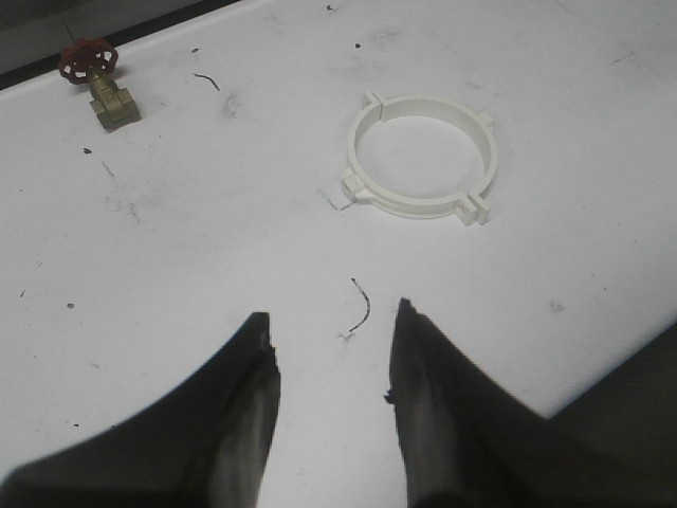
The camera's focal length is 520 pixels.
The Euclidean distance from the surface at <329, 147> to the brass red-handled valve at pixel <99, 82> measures 208 millimeters.
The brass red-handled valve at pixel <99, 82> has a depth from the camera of 456 millimeters.
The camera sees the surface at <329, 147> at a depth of 452 millimeters.
